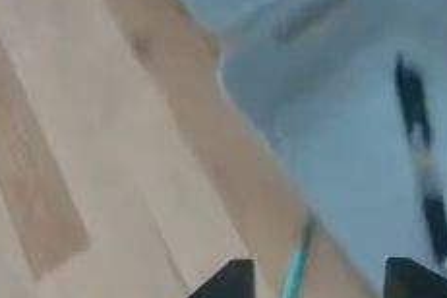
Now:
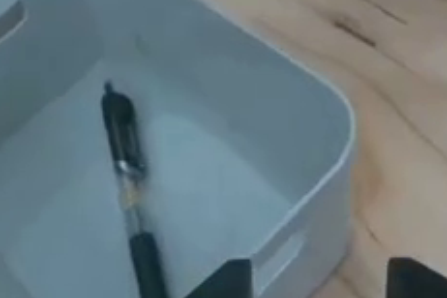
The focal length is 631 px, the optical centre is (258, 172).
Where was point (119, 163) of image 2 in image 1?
[412, 130]
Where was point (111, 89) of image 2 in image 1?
[402, 61]
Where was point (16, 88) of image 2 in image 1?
[326, 53]
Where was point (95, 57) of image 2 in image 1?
[391, 31]
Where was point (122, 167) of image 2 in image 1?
[416, 134]
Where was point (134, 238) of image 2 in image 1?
[428, 198]
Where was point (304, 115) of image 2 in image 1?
out of view
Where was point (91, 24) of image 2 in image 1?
[393, 4]
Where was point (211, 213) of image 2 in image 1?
out of view
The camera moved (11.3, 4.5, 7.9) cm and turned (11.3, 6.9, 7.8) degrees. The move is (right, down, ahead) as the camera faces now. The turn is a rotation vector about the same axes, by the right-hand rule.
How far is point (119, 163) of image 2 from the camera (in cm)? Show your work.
Same point in image 1: (412, 130)
Lens distortion: small
With the camera's turn undone = (412, 130) rotated by (-11.3, -6.9, -7.8) degrees = (335, 239)
Disparity in x = 335 - 119 = 216 px
Pixels from centre = 335 - 258 = 77 px
Depth = (focal length * move right - pixels from centre * move ahead) / disparity = (631 * 11.3 - 77 * 7.9) / 216 = (7130.3 - 608.3) / 216 = 6522 / 216 = 30.2 cm
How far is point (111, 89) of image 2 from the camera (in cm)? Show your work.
Same point in image 1: (402, 61)
Lens distortion: small
With the camera's turn undone = (402, 61) rotated by (-11.3, -6.9, -7.8) degrees = (315, 175)
Disparity in x = 315 - 111 = 204 px
Pixels from centre = 315 - 258 = 57 px
Depth = (focal length * move right - pixels from centre * move ahead) / disparity = (631 * 11.3 - 57 * 7.9) / 204 = (7130.3 - 450.3) / 204 = 6680 / 204 = 32.7 cm
